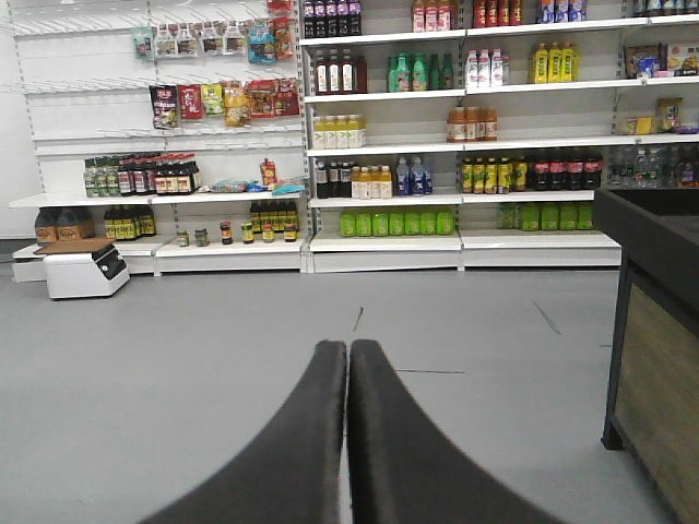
the point at (291, 222) distance to camera: 3.4 m.
the point at (68, 381) distance to camera: 2.1 m.
the point at (473, 35) distance to camera: 2.9 m.
the point at (499, 15) distance to camera: 2.9 m.
the point at (613, 132) distance to camera: 3.2 m.
the point at (694, 204) distance to camera: 1.4 m.
the point at (272, 357) depth from viewpoint: 2.2 m.
